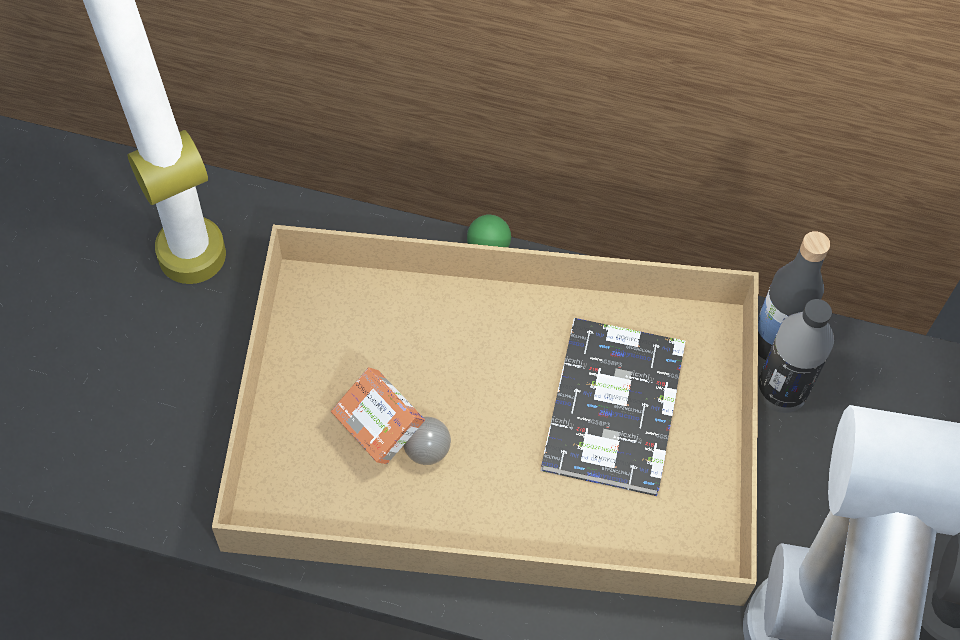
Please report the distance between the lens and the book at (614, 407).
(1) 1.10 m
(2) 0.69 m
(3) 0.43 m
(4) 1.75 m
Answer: (4) 1.75 m
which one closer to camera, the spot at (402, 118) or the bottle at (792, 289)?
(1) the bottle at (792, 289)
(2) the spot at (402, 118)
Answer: (1) the bottle at (792, 289)
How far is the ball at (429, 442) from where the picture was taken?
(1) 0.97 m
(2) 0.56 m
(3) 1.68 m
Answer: (3) 1.68 m
